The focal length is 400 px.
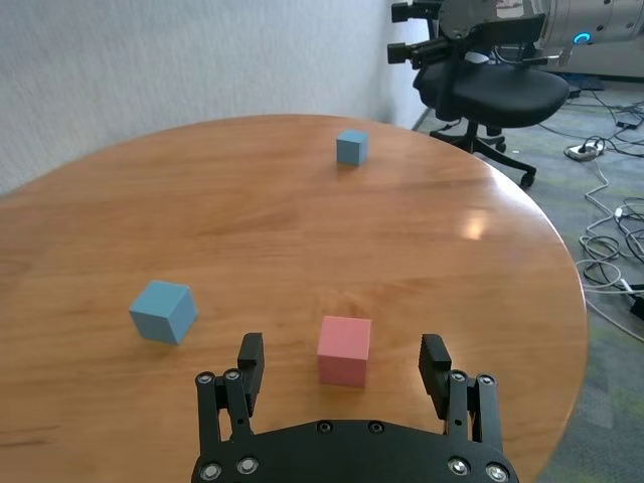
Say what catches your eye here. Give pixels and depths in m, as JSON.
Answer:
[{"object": "black office chair", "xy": [493, 86], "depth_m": 1.622}]

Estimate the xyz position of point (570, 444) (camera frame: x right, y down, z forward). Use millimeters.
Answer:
(610, 479, 943)

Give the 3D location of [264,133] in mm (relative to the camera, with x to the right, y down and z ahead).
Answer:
(-76, -160, 562)

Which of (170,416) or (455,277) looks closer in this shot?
(170,416)

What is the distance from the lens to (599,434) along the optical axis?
3.140 ft

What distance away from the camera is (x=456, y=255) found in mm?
340

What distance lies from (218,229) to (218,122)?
0.284 metres

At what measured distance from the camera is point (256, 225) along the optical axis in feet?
1.271

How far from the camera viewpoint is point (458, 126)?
2.133 meters

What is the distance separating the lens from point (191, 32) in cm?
65.7

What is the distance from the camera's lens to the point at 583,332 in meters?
0.272

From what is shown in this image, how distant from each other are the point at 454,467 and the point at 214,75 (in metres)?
0.769

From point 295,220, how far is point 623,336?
1.254 m

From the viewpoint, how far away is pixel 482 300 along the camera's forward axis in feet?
0.981

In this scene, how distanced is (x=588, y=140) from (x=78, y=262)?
2.402 metres

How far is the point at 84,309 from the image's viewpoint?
310 mm

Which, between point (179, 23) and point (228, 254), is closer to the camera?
point (228, 254)

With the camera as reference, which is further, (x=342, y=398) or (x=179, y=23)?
(x=179, y=23)
